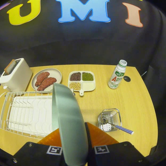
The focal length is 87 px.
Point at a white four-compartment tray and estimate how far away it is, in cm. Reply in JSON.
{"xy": [81, 81], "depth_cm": 50.0}
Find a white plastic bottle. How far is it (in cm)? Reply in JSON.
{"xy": [117, 75], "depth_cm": 38.8}
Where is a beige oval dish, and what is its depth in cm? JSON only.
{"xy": [57, 76], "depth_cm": 53.2}
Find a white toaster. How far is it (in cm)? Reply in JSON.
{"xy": [15, 75], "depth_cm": 36.8}
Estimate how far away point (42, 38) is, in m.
0.473
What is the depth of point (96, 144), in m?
0.073
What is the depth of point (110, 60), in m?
0.697
